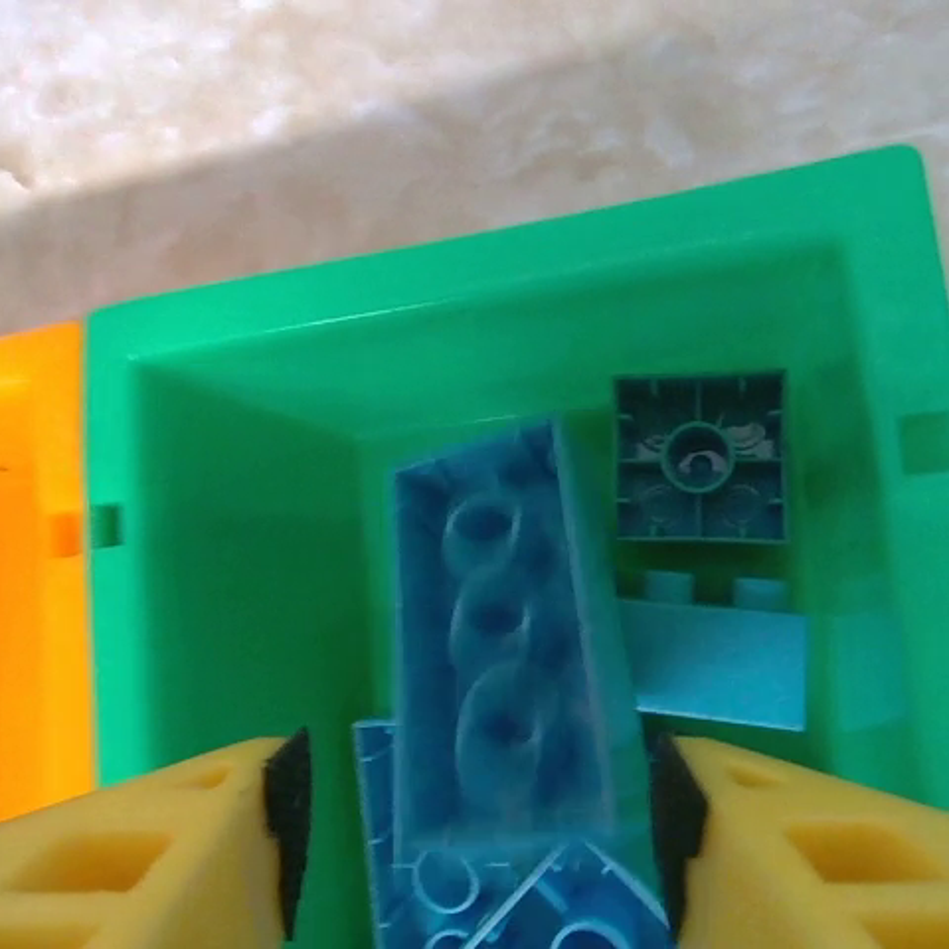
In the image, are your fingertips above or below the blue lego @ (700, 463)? Below
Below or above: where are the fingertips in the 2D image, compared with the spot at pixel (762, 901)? Above
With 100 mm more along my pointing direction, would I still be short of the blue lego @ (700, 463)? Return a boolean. False
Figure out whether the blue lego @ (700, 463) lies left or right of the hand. right
